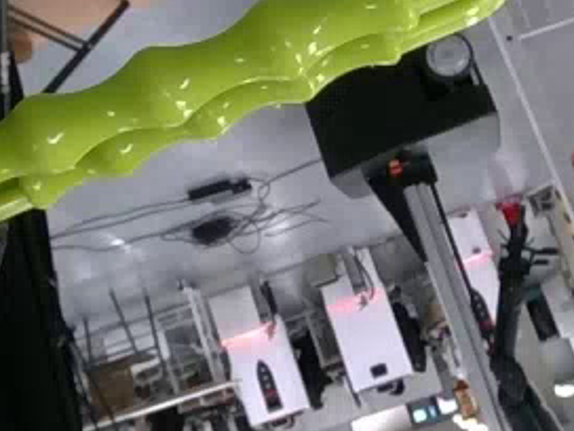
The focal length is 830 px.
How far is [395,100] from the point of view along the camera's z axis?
2.554 meters

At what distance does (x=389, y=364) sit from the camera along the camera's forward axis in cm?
609.0

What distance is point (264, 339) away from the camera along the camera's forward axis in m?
5.936

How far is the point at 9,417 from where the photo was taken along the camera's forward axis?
3.558 ft
